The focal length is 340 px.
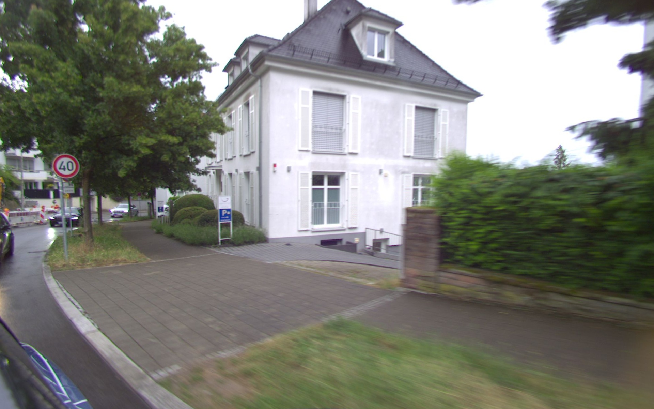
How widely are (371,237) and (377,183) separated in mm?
2261

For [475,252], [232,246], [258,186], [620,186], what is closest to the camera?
[620,186]

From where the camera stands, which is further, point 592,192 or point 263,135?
point 263,135

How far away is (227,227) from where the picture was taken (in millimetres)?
12905

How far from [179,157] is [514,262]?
924 cm

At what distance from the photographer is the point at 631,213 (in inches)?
158

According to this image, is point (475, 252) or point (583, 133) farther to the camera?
point (583, 133)

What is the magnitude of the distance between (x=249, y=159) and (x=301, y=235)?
164 inches

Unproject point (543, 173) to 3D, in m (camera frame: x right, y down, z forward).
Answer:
(2.99, -0.39, 4.59)

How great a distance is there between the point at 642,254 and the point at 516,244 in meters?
1.34

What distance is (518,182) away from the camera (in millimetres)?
4714

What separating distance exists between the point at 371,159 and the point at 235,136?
22.7ft

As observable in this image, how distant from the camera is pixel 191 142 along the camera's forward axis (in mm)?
9821

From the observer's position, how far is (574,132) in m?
5.87

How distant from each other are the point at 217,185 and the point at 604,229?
19969 millimetres

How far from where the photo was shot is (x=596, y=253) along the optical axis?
428 centimetres

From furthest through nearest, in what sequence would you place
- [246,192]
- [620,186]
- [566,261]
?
[246,192]
[566,261]
[620,186]

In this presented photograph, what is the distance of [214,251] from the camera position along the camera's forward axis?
10879 millimetres

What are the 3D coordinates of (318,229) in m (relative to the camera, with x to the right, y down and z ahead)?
(-0.15, 1.01, 13.48)

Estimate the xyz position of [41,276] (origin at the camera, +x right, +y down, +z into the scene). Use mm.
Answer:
(-6088, 1546, 7379)

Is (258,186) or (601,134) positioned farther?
(258,186)

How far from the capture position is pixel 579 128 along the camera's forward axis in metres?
5.72

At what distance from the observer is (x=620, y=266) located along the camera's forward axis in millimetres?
4139
